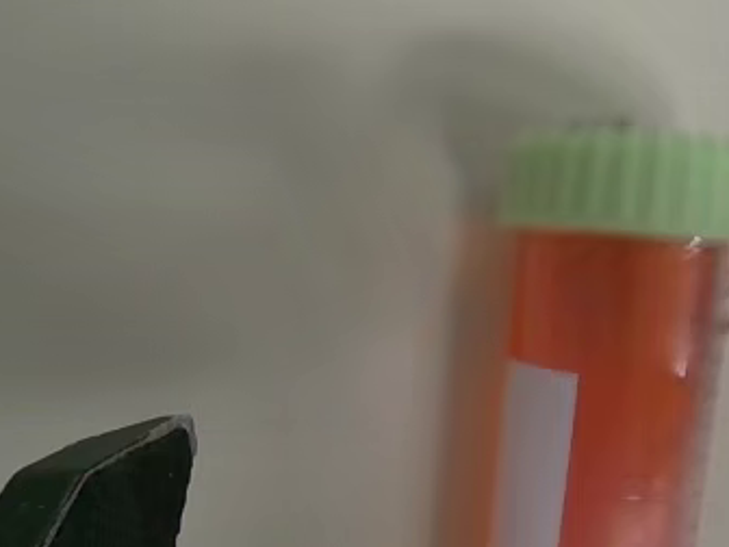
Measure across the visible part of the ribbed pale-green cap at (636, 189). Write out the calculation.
Real size ≈ 1.3 cm
Endpoints: (633, 233), (640, 132)
Size in pixels = √((640 − 633)² + (233 − 132)²) = 101 px
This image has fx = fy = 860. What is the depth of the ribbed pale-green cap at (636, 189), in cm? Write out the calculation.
Distance = focal length × real size ÷ size in pixels = 860 × 1.3 ÷ 101 = 11.1 cm
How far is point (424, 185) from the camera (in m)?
0.127
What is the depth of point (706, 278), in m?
0.116
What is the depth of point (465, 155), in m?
0.126
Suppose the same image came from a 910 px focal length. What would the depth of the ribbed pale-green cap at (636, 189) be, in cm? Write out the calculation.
Distance = focal length × real size ÷ size in pixels = 910 × 1.3 ÷ 101 = 11.7 cm
